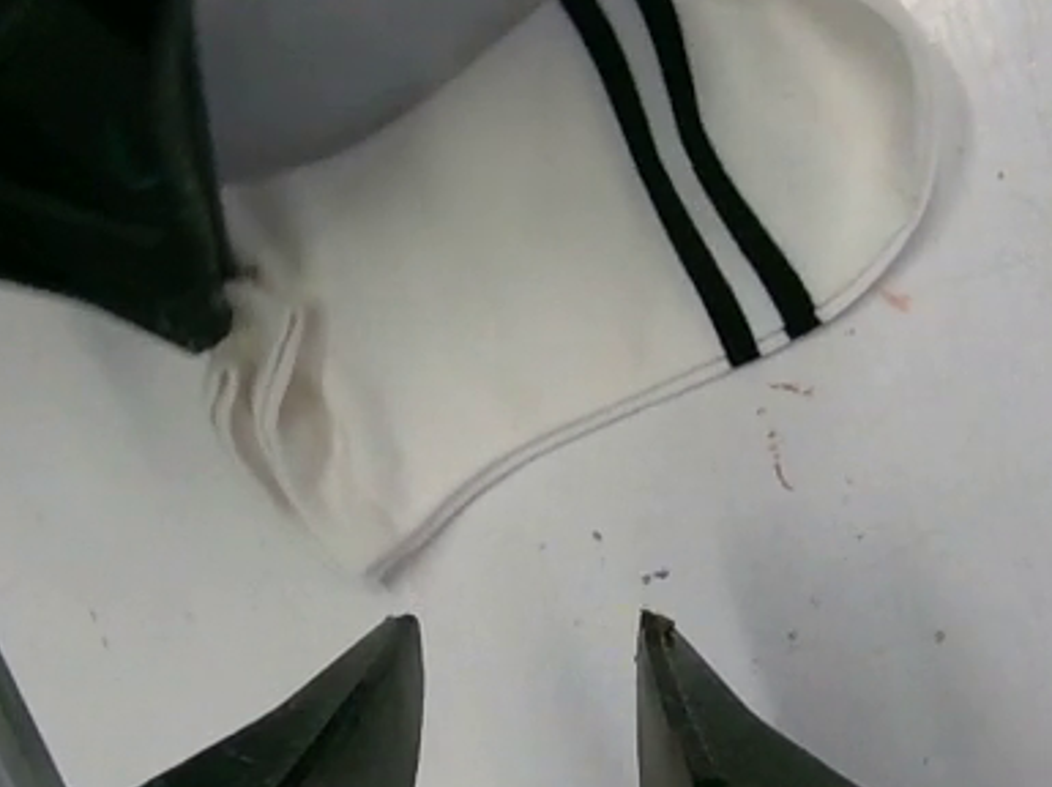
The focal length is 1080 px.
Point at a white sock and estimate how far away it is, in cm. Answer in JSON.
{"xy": [526, 263], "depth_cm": 23.7}
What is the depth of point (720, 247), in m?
0.227
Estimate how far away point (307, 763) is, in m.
0.094
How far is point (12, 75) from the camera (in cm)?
17.4
